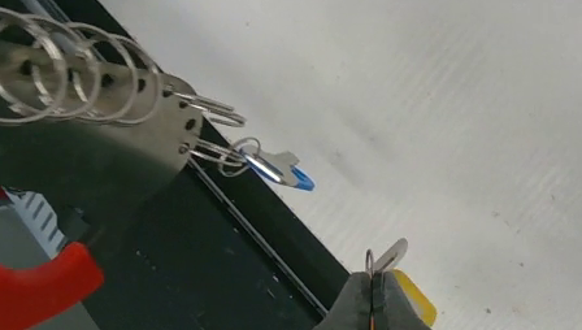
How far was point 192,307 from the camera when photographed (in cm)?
36.1

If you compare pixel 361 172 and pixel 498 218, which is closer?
pixel 498 218

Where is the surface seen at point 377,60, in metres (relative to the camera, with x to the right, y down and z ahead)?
(0.048, -0.057, 0.309)

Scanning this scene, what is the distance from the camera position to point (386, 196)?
0.982 ft

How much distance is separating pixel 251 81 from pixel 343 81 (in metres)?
0.061

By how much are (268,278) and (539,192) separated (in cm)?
16.5

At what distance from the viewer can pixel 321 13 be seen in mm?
329

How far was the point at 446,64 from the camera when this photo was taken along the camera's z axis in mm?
289

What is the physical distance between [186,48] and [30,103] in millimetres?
257

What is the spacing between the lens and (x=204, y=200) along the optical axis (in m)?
0.364

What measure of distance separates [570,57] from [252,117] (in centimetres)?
18.2

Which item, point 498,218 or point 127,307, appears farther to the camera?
point 127,307

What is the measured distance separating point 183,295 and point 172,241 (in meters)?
0.036

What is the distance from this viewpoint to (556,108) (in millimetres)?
258

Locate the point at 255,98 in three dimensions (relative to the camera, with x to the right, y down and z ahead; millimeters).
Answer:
(-20, -39, 347)

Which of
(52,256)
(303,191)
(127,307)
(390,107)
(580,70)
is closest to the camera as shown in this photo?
(580,70)

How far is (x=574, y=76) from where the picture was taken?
0.837 ft

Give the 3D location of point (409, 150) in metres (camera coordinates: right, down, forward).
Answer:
(0.064, -0.008, 0.295)

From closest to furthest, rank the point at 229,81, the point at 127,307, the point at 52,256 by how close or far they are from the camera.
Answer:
the point at 229,81 → the point at 127,307 → the point at 52,256

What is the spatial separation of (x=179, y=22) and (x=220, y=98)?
0.060m

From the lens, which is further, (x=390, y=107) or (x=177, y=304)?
(x=177, y=304)

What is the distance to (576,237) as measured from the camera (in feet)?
0.813

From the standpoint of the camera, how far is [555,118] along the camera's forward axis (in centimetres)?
25.8
